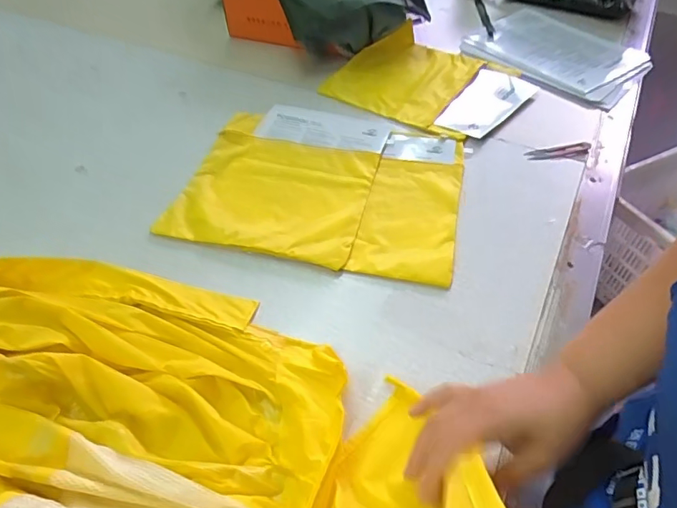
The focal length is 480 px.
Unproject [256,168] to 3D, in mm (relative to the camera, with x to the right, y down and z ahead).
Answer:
(-124, -129, 726)

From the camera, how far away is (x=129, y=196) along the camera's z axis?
1046 millimetres

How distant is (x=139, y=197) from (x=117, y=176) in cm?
6.2

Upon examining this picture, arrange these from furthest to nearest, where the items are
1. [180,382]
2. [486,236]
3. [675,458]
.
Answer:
[486,236], [180,382], [675,458]

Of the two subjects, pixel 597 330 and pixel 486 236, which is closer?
pixel 597 330

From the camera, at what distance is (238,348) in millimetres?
515

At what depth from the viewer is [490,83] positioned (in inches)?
37.42

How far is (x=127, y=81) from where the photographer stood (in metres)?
0.929

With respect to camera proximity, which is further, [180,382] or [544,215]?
[544,215]

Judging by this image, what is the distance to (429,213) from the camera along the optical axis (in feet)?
2.194

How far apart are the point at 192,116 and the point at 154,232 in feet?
1.233

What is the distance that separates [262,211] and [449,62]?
1.863 feet

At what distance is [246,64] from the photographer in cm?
105.0

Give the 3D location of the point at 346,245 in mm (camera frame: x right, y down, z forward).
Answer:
(10, -10, 609)

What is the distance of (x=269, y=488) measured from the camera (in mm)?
423

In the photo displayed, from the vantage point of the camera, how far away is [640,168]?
5.035 feet

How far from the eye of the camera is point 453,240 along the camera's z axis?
63.4 centimetres

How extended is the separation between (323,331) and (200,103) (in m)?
0.569

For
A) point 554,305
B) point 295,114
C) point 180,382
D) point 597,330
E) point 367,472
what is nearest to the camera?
point 597,330

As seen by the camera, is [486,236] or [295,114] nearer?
[486,236]

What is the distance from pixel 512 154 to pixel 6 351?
2.354 feet

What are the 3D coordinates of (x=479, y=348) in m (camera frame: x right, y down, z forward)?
(0.153, 0.102, 0.521)

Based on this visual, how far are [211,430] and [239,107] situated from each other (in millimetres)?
631
